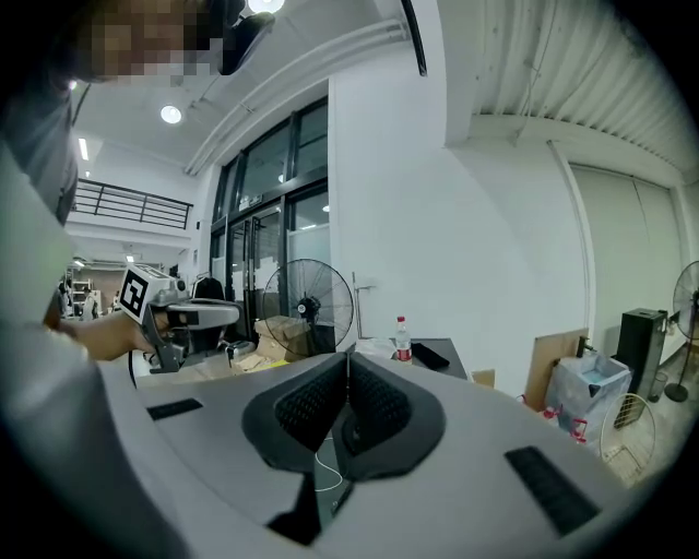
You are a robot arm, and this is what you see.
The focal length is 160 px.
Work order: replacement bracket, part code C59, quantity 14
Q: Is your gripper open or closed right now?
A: Closed, or nearly so
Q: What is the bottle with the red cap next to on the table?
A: The bottle is next to a flat black object on the table.
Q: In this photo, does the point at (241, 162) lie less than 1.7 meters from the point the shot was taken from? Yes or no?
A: No.
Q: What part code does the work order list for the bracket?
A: C59
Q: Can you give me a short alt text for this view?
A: A fisheye view from a gripper in a white, high-ceilinged workspace, with a person at the left holding a device with a black-and-white marker.
